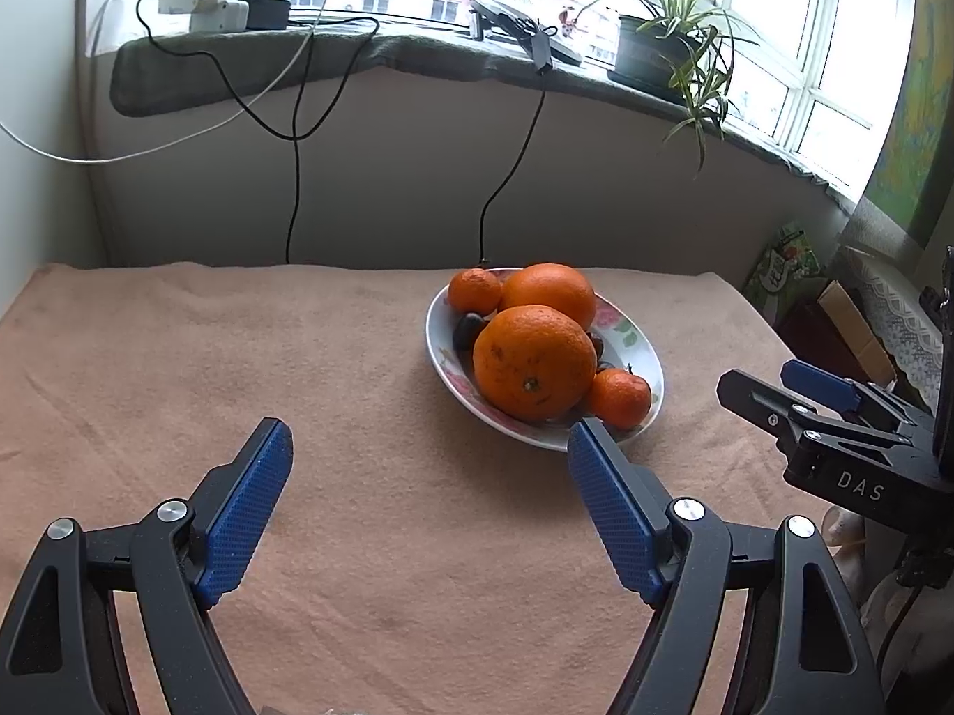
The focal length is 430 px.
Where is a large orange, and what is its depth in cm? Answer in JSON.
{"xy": [533, 359], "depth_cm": 22.8}
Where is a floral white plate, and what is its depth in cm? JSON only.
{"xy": [626, 346], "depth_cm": 31.3}
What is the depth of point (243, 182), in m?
0.43
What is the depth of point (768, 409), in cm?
13.5
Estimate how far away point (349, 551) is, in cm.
18.7
